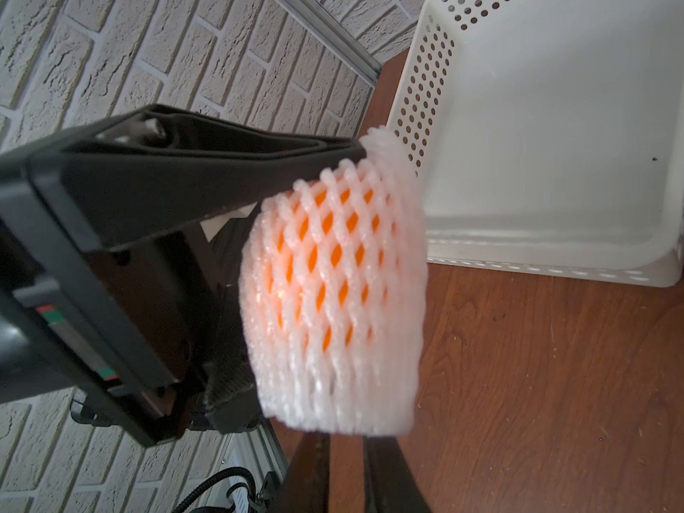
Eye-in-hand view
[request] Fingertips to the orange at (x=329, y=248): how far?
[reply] Estimated at 0.055 metres.
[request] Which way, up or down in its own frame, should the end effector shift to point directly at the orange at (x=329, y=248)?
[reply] Move the gripper up.
